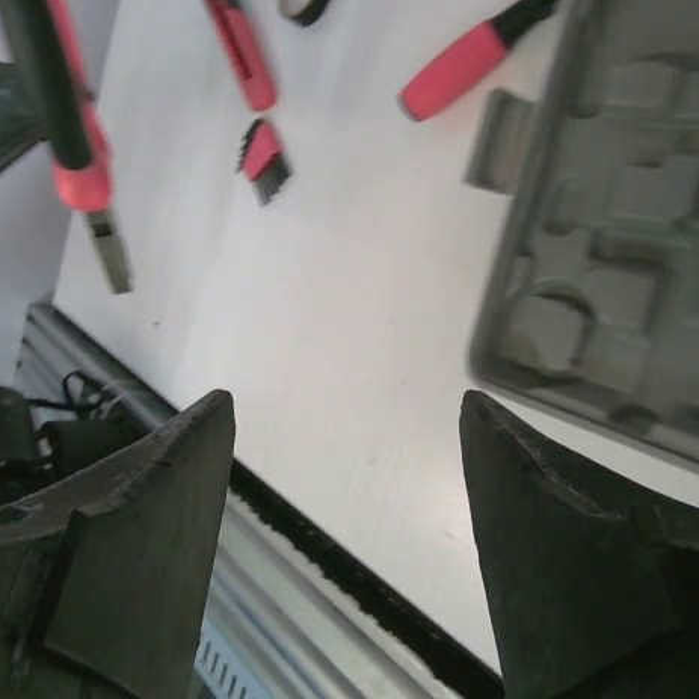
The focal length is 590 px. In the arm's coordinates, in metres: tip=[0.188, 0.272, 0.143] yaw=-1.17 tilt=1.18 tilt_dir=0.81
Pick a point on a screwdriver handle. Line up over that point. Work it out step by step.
Screwdriver handle: pixel (474, 56)
Where the gripper would land: (553, 402)
Gap right in the image ≈ -0.032 m
Gap up in the image ≈ 0.162 m
Image right, in the arm's axes = (cos(yaw), sin(yaw)) = (cos(-1.17), sin(-1.17)) = (0.390, -0.921)
Image up, in the arm's axes = (-sin(yaw), cos(yaw)) = (0.921, 0.390)
Move = gap right × image right + gap up × image up = -0.032 × (0.390, -0.921) + 0.162 × (0.921, 0.390) = (0.137, 0.093) m
Target = tip + move = (0.188, 0.272) + (0.137, 0.093) = (0.325, 0.365) m
Length of the move = √(0.137² + 0.093²) = 0.166 m
Lined up before the move (within 0.02 m)? 0.166 ≥ 0.02, so no
